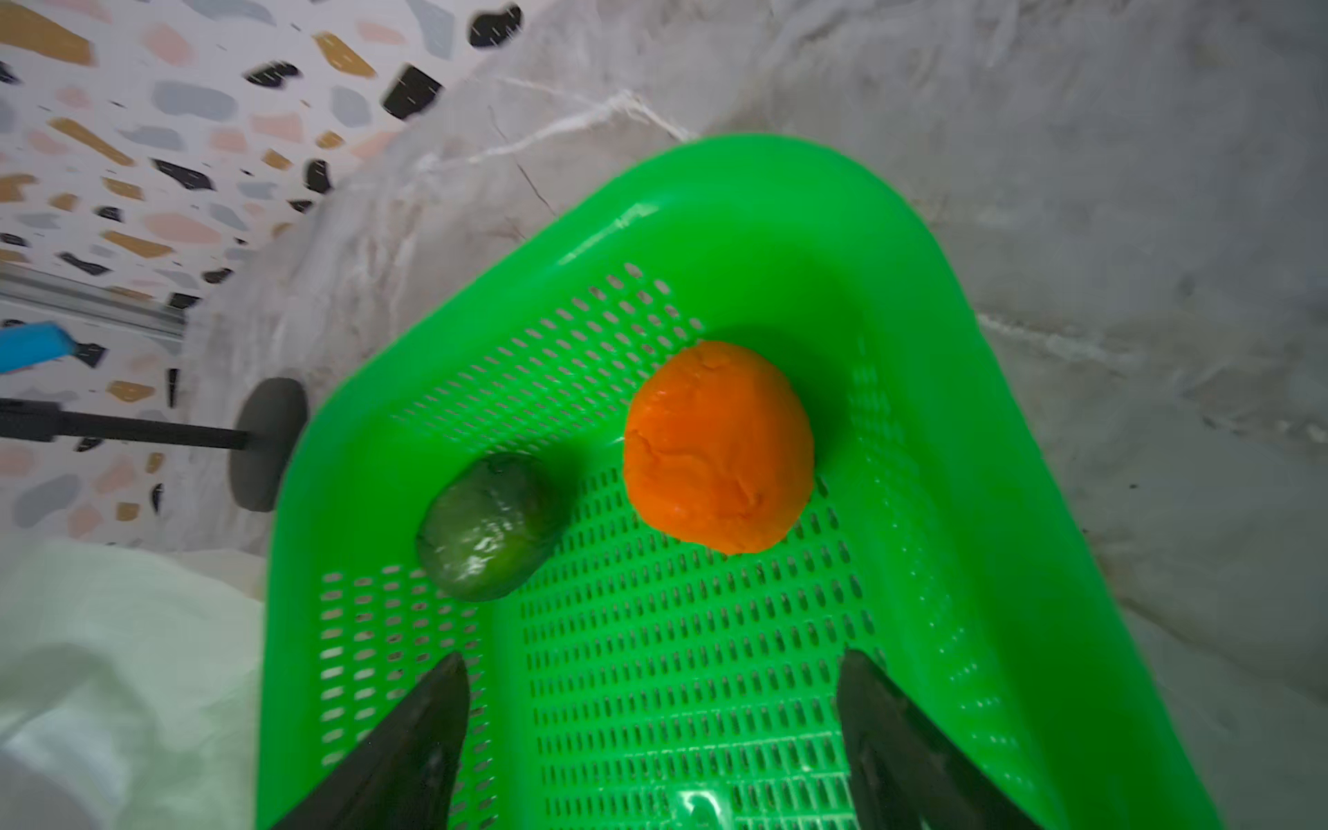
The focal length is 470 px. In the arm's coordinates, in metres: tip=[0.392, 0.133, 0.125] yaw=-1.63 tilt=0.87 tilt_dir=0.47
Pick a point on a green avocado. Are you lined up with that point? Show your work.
Green avocado: pixel (491, 528)
Where the gripper would land if lowered vertically: (790, 617)
Offset right in the picture ≈ -0.112 m
Offset up in the picture ≈ 0.030 m
Picture right, in the arm's axes = (cos(yaw), sin(yaw)) = (cos(-1.63), sin(-1.63)) = (-0.059, -0.998)
Picture up, in the arm's axes = (-sin(yaw), cos(yaw)) = (0.998, -0.059)
Move = offset right × picture right + offset up × picture up = -0.112 × (-0.059, -0.998) + 0.030 × (0.998, -0.059) = (0.037, 0.110) m
Target = tip + move = (0.392, 0.133) + (0.037, 0.110) = (0.429, 0.243) m
Length of the move = √(0.037² + 0.110²) = 0.116 m
Lined up (within 0.02 m)? 0.116 ≥ 0.02, so no
